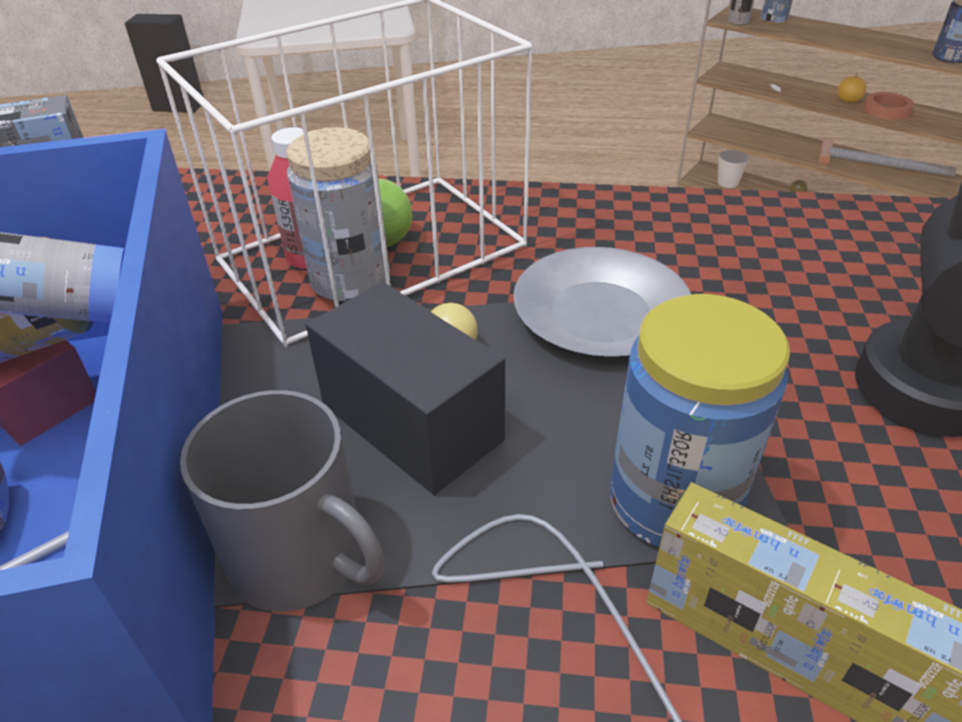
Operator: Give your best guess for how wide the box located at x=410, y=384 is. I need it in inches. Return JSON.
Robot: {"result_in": 4.1}
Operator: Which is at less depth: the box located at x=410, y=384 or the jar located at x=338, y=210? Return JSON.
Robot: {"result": "box"}
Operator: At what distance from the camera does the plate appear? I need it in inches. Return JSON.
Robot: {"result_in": 26.1}
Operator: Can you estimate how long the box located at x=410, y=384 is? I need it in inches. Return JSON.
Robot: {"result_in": 5.9}
